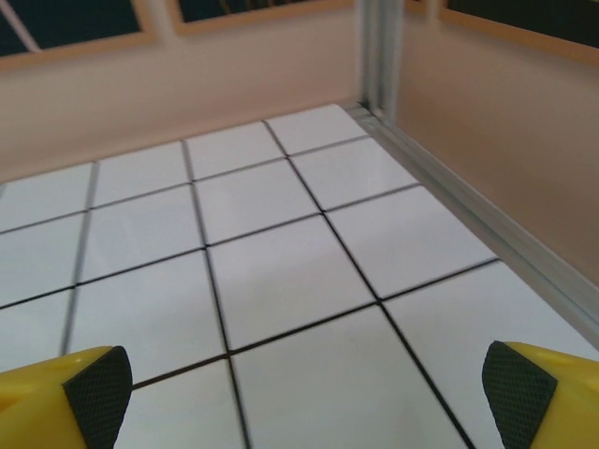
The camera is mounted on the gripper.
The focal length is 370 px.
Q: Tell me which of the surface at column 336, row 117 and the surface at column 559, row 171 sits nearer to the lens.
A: surface at column 559, row 171
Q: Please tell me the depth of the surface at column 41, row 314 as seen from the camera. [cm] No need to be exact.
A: 26
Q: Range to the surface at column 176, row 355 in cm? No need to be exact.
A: 23
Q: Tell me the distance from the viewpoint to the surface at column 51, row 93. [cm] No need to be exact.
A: 40
